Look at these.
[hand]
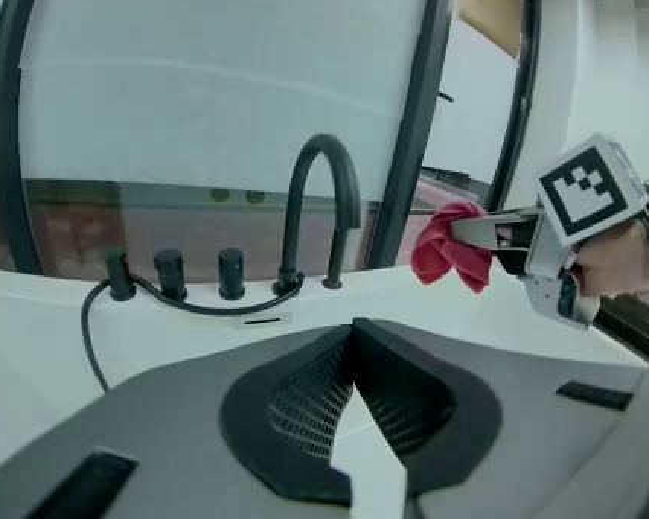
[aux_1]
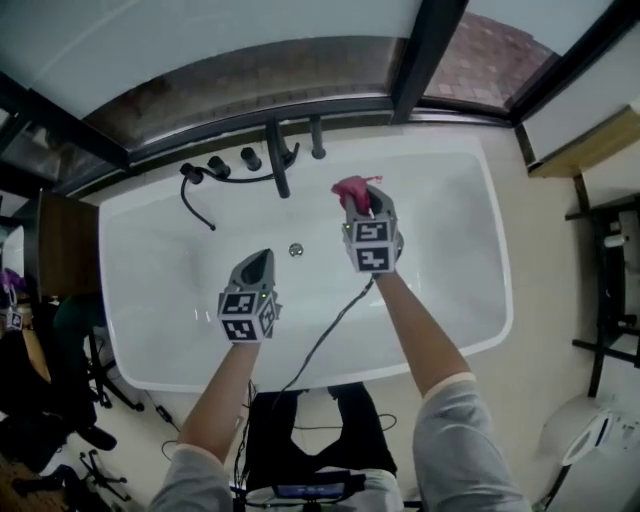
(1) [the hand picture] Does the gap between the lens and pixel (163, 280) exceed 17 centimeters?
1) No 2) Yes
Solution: 2
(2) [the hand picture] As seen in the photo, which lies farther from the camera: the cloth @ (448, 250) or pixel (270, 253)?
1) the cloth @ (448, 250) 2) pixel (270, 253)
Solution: 2
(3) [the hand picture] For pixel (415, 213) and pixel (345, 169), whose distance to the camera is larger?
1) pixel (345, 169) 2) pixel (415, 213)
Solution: 2
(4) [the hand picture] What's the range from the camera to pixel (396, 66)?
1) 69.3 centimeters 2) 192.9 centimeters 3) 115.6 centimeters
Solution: 1
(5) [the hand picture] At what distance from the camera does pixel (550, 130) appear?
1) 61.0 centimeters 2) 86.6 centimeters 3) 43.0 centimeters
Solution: 2
